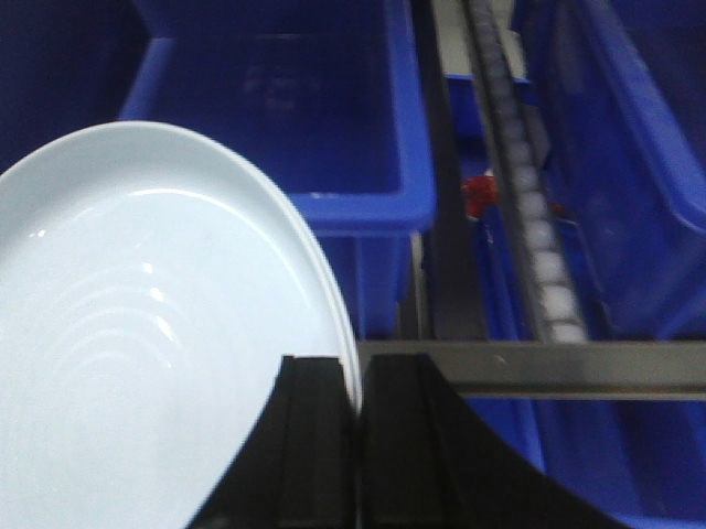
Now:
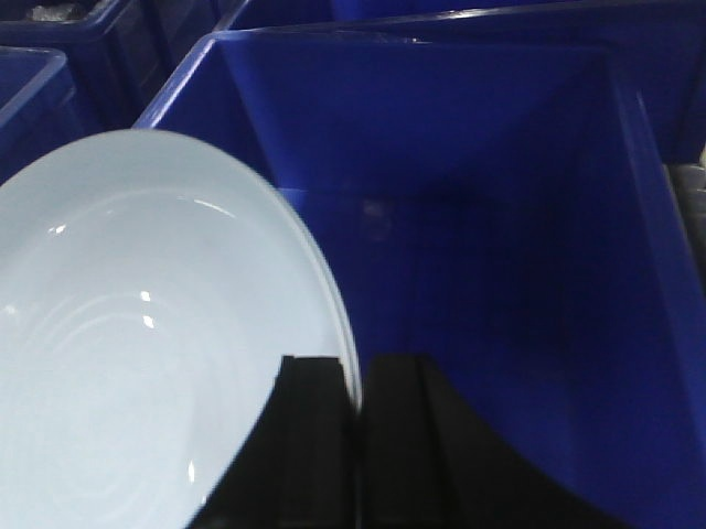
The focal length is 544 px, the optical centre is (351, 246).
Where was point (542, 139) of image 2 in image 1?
out of view
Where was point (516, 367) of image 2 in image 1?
[334, 124]
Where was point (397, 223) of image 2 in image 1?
[249, 52]
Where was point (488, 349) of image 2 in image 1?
[314, 117]
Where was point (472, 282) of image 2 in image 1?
[306, 82]
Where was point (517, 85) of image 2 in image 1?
out of view
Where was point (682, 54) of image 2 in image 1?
out of view
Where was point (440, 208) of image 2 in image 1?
[283, 40]
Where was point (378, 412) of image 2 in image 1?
on the gripper
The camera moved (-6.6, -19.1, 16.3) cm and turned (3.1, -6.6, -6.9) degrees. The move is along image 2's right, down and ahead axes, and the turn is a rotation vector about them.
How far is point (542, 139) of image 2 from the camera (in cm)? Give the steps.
Same point in image 1: out of view, so can't triangulate
Estimated depth ≈ 49.0 cm
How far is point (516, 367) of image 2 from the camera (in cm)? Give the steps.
Same point in image 1: (334, 124)
Lens distortion: small
Corrected for the turn = (334, 124) rotated by (-3.1, 6.6, 6.9) degrees = (409, 157)
Disparity in y = 157 - 367 = -210 px
Pixels from centre = 157 - 246 = -89 px
Depth = (focal length * move down - pixels from centre * move ahead) / disparity = (544 * (-19.1) - (-89) * 16.3) / (-210) = (-10390.4 - (-1450.7)) / (-210) = -8939.7 / (-210) = 42.6 cm
